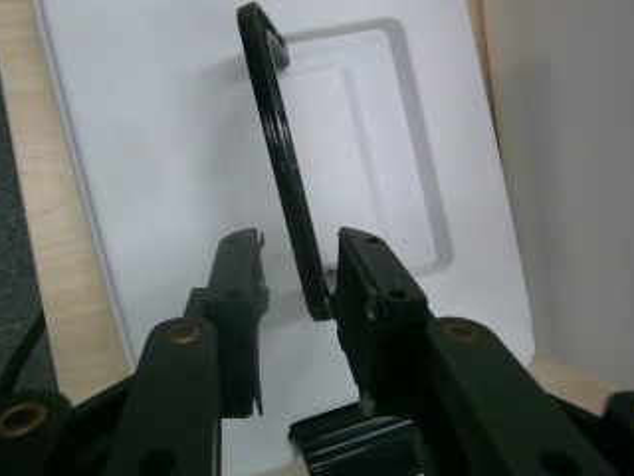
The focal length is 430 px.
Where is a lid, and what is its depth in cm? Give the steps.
Location: (165, 149)
Endpoints: (100, 248), (499, 162)
Apparent size = sqrt((499 - 100)**2 + (248 - 162)**2) = 408 px
True size ~ 18.0 cm
Depth = focal length * true size / apparent size = 430 * 18.0 / 408 = 19.0 cm
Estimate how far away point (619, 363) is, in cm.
17.0
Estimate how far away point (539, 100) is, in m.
0.19
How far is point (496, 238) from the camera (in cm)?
19.8
